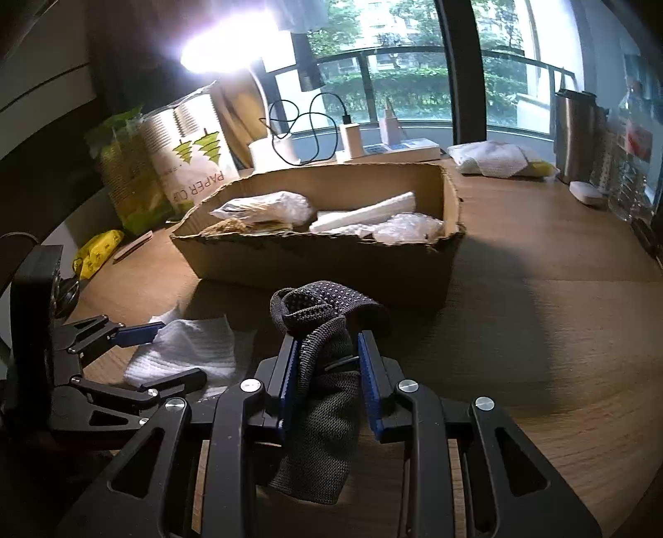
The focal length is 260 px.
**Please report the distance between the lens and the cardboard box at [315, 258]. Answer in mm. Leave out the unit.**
168

